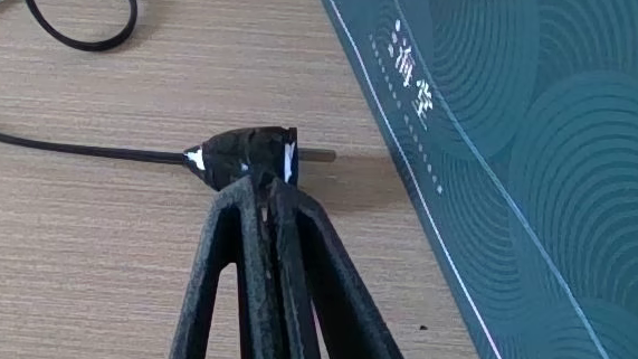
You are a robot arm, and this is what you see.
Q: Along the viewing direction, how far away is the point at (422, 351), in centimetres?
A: Depth: 25.6 centimetres.
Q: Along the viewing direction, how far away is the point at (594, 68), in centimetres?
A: Depth: 18.5 centimetres.
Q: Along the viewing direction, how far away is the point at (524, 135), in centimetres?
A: Depth: 21.6 centimetres.
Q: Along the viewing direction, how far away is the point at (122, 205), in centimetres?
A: Depth: 27.4 centimetres.
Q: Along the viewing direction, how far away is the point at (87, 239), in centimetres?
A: Depth: 26.1 centimetres.
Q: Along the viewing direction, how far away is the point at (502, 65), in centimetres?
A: Depth: 22.1 centimetres.
